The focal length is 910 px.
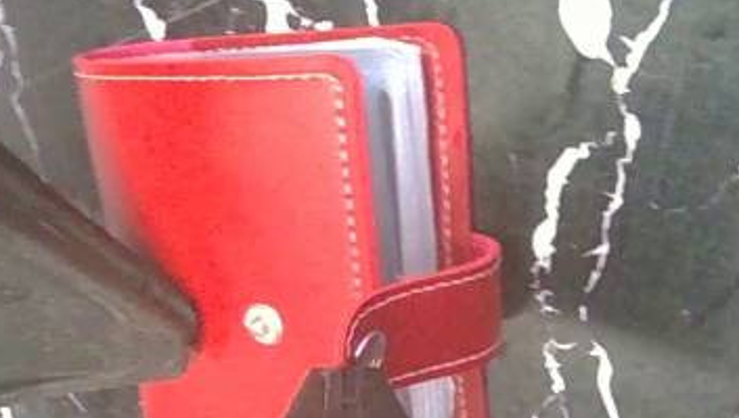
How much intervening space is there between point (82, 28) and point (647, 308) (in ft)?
0.446

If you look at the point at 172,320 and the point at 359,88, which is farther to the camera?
the point at 172,320

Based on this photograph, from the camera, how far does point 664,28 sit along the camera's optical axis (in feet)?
0.519

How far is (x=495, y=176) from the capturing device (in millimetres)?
178

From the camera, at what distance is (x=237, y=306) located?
177 mm

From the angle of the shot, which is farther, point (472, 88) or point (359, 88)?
point (472, 88)

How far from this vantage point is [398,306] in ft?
0.513

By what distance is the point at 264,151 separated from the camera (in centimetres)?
16.2

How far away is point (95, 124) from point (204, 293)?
4.0 centimetres

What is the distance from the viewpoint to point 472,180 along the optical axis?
0.590 ft

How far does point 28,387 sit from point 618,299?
0.115 m

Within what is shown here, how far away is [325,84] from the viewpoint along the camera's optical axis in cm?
15.3

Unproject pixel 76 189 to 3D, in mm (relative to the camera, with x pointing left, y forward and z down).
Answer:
(71, 221, -5)

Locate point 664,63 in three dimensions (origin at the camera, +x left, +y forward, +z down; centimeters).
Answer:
(-5.1, 16.0, -2.5)

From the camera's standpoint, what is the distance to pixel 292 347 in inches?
6.86

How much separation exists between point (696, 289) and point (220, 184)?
9.1 centimetres

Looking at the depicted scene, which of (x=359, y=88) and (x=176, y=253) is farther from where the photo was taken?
(x=176, y=253)

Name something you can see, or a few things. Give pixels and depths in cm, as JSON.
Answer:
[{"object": "stud", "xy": [260, 322], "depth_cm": 17.6}, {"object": "strap", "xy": [436, 318], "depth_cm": 16.2}]
